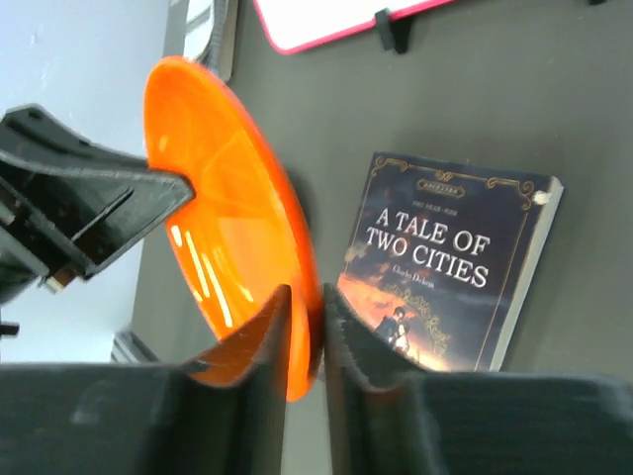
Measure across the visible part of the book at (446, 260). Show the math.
Physical size ≈ 14.4 cm
Edge pixels: (351, 234), (529, 283)
Size in pixels = √((529 − 351)² + (283 − 234)²) = 185 px
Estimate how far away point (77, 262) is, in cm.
22.8
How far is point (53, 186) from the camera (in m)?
0.218
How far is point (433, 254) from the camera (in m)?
0.279
